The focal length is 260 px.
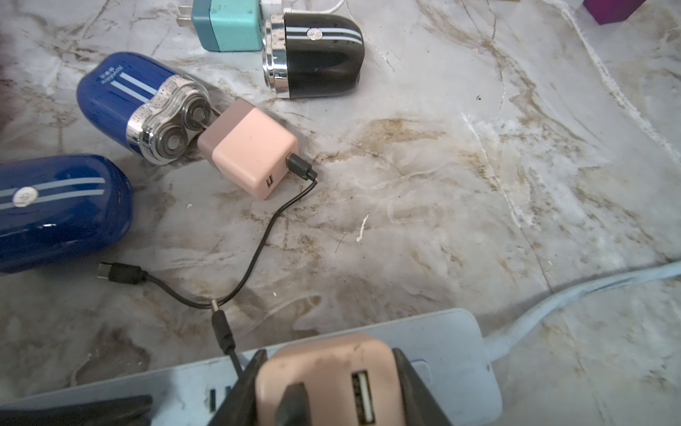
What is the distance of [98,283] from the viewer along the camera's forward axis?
0.138m

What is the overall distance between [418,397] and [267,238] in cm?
11.4

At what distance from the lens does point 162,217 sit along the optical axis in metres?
0.154

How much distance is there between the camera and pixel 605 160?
197mm

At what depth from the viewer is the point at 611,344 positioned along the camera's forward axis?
15.3 cm

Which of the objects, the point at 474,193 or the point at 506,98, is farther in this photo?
the point at 506,98

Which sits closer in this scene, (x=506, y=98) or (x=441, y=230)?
(x=441, y=230)

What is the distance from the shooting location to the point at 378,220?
165 millimetres

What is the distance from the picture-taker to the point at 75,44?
19.2 centimetres

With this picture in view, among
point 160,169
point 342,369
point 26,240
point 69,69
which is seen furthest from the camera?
point 69,69

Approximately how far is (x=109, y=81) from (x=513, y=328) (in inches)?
10.60

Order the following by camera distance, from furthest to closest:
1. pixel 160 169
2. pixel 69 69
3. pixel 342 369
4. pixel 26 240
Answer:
pixel 69 69
pixel 160 169
pixel 26 240
pixel 342 369

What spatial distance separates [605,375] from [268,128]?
0.228 metres

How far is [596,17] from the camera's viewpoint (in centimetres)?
25.1

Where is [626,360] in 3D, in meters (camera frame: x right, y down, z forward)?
(0.160, 0.077, 0.150)

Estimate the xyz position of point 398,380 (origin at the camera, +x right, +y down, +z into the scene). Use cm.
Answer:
(1.6, 4.3, 7.1)

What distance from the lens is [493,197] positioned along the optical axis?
0.586 feet

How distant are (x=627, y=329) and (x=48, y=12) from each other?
461mm

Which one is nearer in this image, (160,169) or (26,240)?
(26,240)

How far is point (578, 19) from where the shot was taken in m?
0.250

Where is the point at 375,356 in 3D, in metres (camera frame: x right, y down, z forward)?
(0.010, 0.037, 0.071)

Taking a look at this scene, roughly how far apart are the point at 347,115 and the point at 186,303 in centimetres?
15.5

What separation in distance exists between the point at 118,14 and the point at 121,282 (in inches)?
8.27
